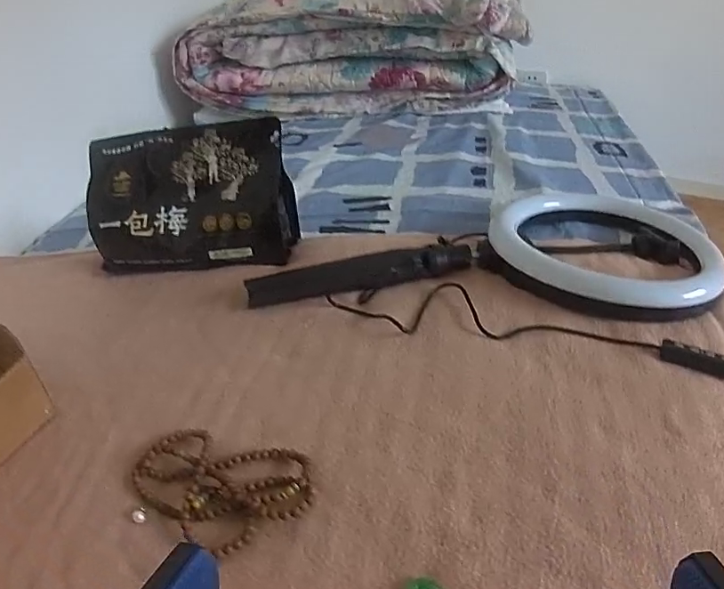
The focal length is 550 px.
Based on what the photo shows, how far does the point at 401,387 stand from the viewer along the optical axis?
15.42 inches

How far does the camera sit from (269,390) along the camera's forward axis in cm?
40.5

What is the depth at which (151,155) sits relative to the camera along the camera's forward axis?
551mm

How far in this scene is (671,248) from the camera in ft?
1.66

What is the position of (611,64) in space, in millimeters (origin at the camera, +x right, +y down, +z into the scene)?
(680, -693, 1366)

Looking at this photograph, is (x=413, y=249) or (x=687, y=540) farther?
(x=413, y=249)

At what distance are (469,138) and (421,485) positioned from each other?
75.2 centimetres

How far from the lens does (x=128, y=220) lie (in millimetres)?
564

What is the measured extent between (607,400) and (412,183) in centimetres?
49.1

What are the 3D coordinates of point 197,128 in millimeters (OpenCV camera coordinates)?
(-171, -174, 530)

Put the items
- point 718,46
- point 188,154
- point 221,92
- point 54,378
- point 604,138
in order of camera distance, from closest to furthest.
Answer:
point 54,378 < point 188,154 < point 604,138 < point 221,92 < point 718,46

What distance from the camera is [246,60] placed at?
3.594 feet

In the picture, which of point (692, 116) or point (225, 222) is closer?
point (225, 222)

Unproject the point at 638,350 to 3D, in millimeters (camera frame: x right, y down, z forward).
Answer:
(221, 40, 400)

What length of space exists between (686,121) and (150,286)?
1523 millimetres

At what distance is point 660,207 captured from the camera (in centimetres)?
67.1

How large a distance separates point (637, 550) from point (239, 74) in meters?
1.14

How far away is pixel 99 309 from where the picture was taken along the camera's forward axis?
0.54 meters

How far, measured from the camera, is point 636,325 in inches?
16.77

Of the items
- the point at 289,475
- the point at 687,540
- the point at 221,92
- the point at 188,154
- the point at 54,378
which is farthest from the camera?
the point at 221,92

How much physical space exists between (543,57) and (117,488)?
1508mm

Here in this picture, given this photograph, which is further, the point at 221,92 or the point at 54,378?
the point at 221,92

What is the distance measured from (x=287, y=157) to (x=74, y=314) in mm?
470
